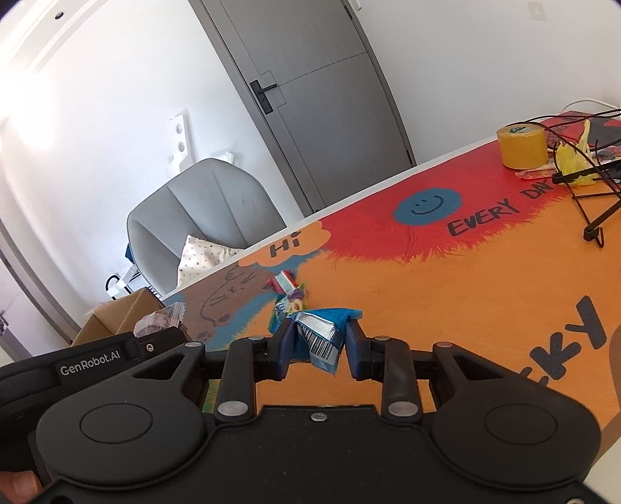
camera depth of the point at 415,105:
1382 mm
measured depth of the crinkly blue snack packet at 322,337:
122 mm
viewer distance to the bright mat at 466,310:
212 mm
